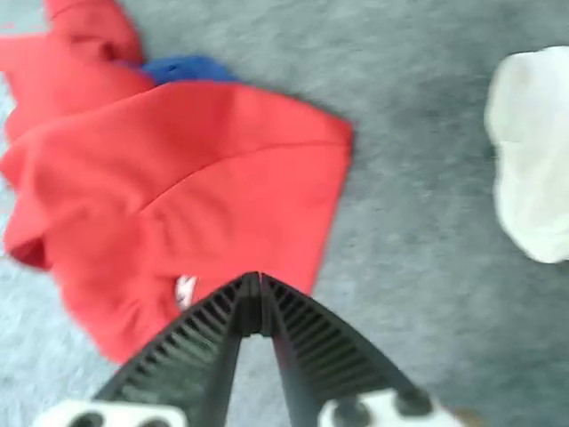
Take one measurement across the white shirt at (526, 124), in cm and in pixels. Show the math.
True size ~ 11.4 cm
Edge pixels: (526, 52), (526, 254)
Size in the image = 254 - 52 = 202 px
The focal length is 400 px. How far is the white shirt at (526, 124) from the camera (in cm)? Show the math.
Distance = focal length * true size / size in the image = 400 * 11.4 / 202 = 22.6 cm
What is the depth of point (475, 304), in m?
0.240
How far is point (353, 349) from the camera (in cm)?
9.4
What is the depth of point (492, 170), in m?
0.236
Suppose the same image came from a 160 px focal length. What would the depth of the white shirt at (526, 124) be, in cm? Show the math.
Distance = focal length * true size / size in the image = 160 * 11.4 / 202 = 9.0 cm
